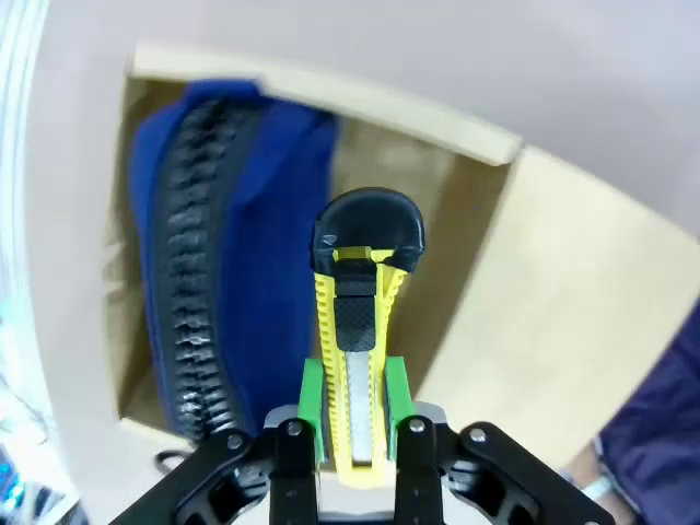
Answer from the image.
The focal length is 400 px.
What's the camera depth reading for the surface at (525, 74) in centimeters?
22.9 centimeters.
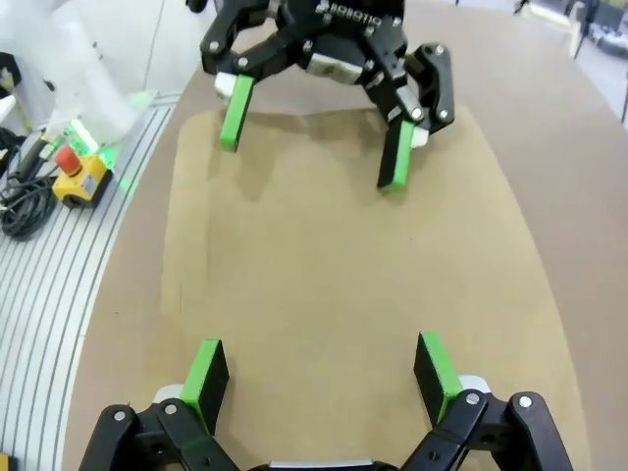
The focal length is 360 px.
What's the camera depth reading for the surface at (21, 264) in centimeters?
47.0 centimeters.
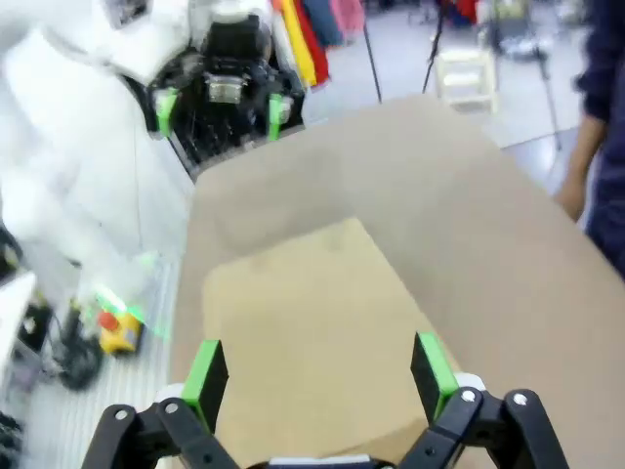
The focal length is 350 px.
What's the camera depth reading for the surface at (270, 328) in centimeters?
33.9 centimeters.
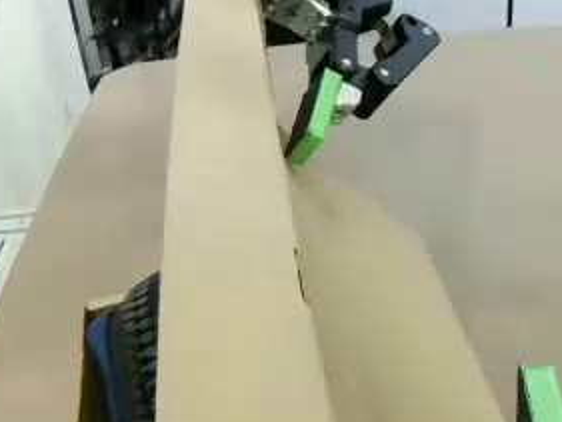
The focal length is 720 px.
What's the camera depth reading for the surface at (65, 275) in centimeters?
53.2 centimeters.
